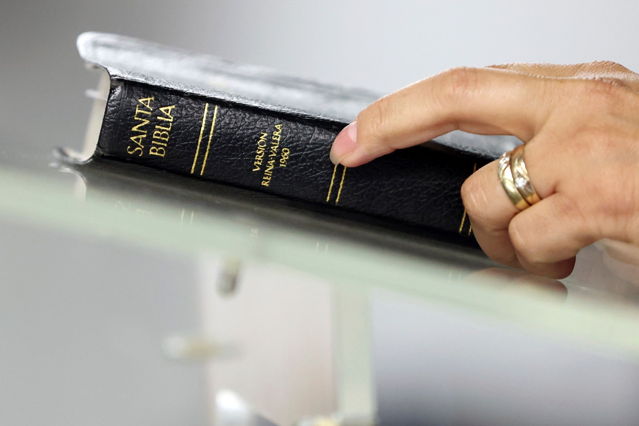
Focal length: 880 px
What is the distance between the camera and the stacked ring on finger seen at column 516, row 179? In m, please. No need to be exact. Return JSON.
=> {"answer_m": 0.29}
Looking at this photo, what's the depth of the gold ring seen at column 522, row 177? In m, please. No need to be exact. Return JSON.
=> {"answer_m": 0.29}
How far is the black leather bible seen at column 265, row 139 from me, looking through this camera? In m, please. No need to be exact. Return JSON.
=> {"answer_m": 0.30}
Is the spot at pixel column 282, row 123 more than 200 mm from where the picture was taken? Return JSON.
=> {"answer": true}
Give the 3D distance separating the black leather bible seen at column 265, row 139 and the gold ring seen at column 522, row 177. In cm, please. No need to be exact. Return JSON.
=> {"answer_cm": 9}
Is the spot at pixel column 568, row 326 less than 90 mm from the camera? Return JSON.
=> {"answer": false}
